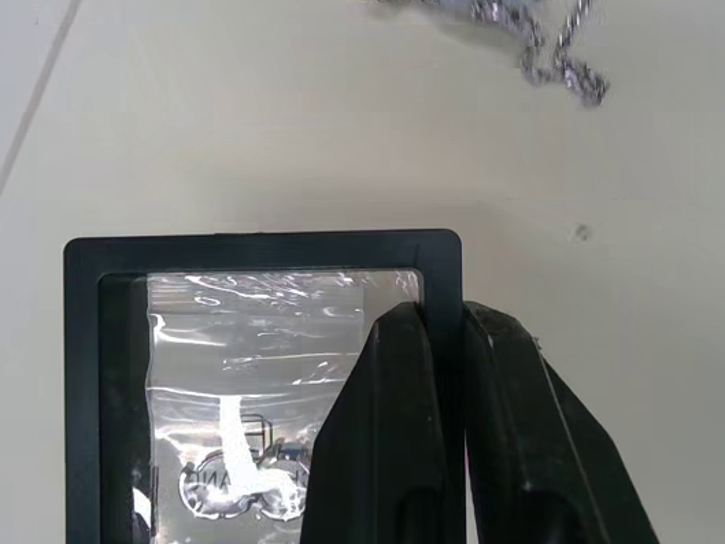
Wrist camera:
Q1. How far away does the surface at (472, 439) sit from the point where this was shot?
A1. 3.1 inches

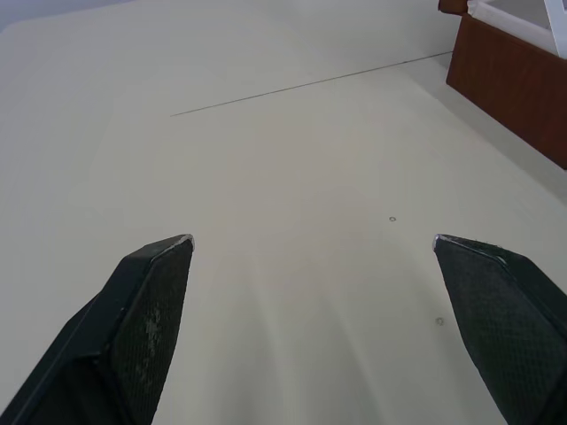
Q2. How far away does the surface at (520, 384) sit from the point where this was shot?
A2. 2.6 inches

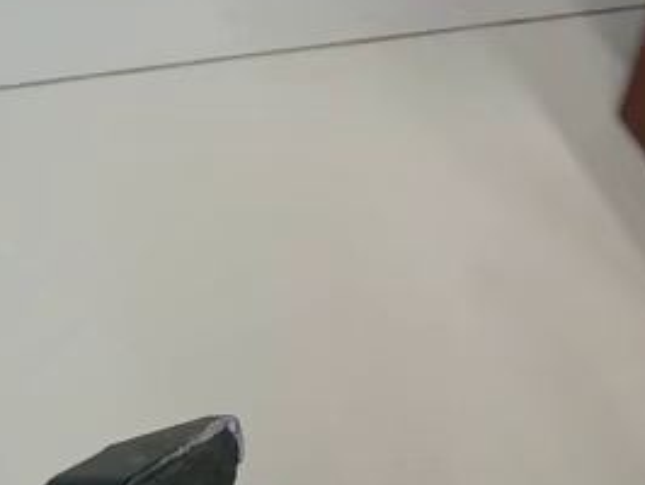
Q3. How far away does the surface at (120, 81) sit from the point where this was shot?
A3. 10.3 inches

